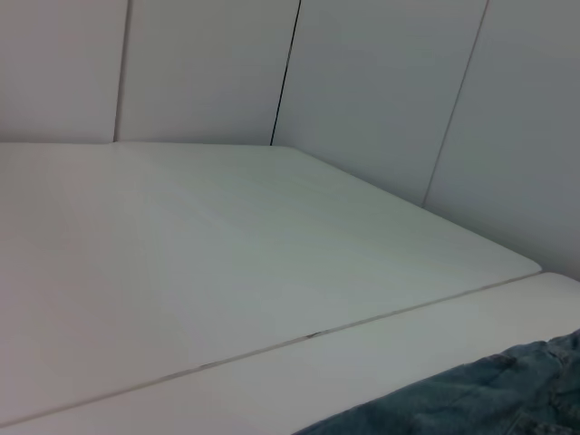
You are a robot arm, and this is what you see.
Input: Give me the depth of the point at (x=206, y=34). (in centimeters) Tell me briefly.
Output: Close to 97.9 centimeters.
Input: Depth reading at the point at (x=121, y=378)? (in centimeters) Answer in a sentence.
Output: The camera is 37.8 centimeters from the point at (x=121, y=378).
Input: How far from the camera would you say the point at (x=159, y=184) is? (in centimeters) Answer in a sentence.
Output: Its depth is about 77.4 centimeters.
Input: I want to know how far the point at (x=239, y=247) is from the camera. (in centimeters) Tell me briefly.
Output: Approximately 62.6 centimeters.
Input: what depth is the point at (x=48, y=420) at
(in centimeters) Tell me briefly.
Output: Approximately 32.9 centimeters.
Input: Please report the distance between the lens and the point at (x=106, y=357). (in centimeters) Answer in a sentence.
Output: It's 39.5 centimeters away.
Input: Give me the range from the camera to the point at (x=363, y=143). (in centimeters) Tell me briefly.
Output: 106.7 centimeters from the camera.
